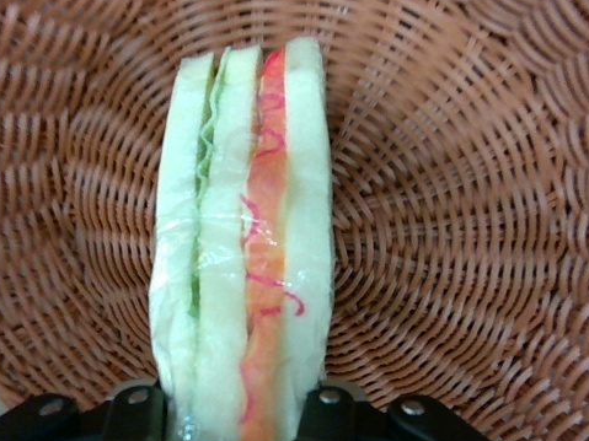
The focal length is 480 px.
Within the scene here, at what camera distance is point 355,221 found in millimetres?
201

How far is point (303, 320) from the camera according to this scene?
13.3 centimetres

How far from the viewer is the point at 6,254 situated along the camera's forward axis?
0.213m

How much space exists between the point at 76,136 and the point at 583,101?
20.3cm

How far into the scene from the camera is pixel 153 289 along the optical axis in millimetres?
138

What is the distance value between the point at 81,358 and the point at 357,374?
0.134 metres

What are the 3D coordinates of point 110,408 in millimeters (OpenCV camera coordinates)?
(-44, 45, 114)

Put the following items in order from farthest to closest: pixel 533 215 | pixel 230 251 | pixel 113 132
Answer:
pixel 113 132, pixel 533 215, pixel 230 251

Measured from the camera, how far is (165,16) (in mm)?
190

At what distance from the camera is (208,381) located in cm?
12.7

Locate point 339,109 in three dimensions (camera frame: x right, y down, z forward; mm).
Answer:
(18, -44, 188)

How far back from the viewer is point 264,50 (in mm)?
193

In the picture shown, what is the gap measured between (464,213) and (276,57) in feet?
0.312

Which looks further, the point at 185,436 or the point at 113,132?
the point at 113,132

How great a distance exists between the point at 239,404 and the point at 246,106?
3.60 inches

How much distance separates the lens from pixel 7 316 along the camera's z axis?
0.705 feet

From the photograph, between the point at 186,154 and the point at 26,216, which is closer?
the point at 186,154

